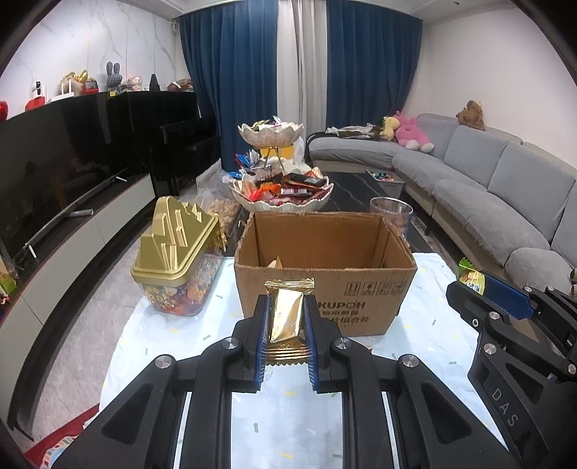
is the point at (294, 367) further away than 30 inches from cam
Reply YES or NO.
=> NO
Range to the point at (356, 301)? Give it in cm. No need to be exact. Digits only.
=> 28
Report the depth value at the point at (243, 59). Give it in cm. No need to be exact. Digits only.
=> 182
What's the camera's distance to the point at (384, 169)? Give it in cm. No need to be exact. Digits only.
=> 178
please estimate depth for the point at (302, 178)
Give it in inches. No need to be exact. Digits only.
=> 25
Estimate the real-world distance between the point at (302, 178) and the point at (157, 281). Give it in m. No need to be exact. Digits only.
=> 0.48
